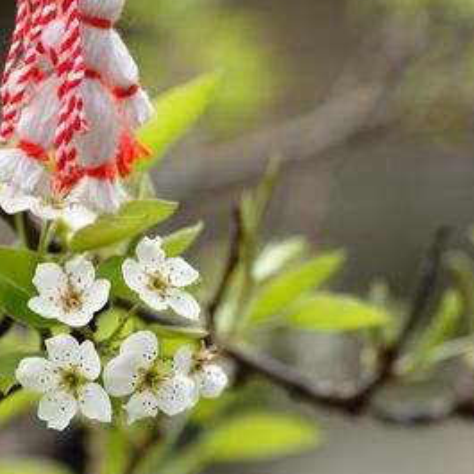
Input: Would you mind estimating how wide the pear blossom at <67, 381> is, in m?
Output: The pear blossom at <67, 381>: about 0.030 meters.
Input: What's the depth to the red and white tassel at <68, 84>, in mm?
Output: I'd estimate 554 millimeters.
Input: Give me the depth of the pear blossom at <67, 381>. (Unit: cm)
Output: 55.4 centimeters or so.
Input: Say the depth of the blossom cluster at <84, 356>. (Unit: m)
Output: It's 0.551 meters away.
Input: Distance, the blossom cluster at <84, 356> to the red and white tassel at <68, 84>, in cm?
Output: Close to 8.5 centimeters.
